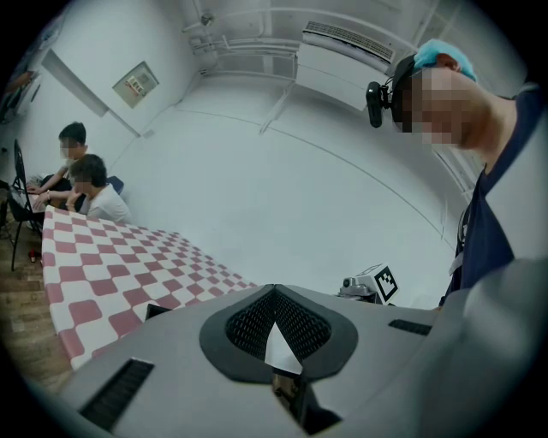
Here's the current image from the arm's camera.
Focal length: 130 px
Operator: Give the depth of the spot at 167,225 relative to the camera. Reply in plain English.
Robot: It's 104.4 cm away.
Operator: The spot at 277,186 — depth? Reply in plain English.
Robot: Looks like 106.5 cm.
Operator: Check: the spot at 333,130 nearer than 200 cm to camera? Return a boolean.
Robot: True
